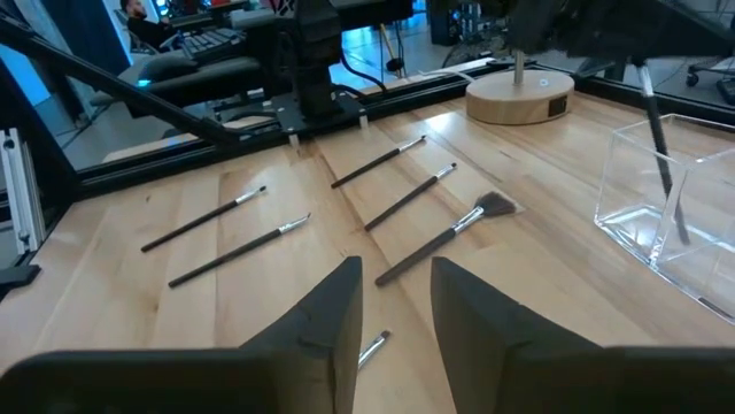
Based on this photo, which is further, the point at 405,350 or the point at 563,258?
the point at 563,258

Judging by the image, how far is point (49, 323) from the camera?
29.9cm

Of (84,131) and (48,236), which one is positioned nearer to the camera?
(48,236)

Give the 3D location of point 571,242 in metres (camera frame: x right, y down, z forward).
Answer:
(0.158, 0.026, 0.284)

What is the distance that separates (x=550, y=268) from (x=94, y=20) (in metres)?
5.204

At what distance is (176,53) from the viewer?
0.858 m

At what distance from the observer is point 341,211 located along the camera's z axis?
37.2 cm

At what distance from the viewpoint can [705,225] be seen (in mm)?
276

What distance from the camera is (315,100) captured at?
1.746 ft

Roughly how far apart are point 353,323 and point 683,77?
11.523ft

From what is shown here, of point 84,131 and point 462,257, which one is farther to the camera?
point 84,131

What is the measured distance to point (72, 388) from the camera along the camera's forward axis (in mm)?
35

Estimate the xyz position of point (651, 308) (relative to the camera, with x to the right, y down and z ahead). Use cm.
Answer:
(17.5, 6.1, 22.5)

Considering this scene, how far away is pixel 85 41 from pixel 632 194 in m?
5.124

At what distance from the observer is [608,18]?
0.746 ft

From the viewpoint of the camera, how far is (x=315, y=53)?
0.489 metres

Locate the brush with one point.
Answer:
[664, 161]

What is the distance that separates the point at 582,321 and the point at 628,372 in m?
0.222
